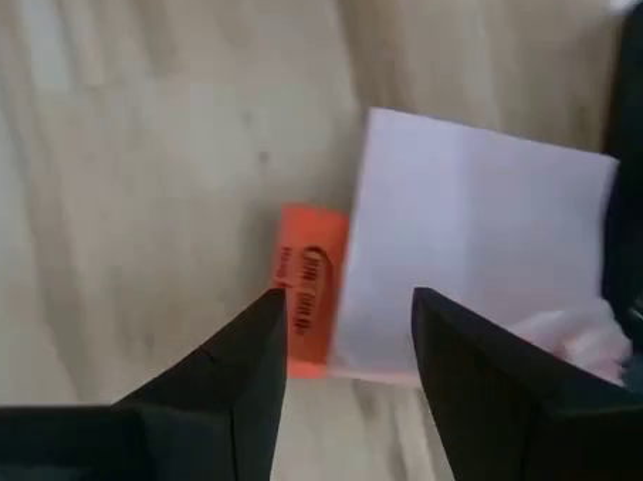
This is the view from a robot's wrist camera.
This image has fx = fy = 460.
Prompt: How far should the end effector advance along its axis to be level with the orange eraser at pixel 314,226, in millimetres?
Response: 18 mm

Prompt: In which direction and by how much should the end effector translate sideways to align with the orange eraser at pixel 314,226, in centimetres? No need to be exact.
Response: left 1 cm

